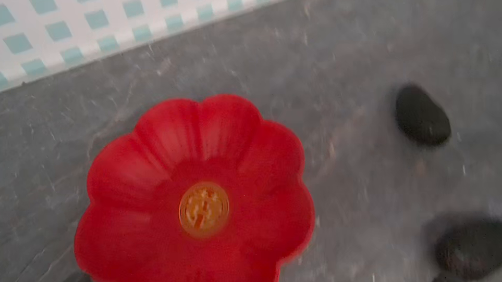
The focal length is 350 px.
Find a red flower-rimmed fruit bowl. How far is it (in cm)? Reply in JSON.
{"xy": [198, 216], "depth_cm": 41.0}
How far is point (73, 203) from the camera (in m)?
0.426
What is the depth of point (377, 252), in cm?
38.8
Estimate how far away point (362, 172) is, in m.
0.446
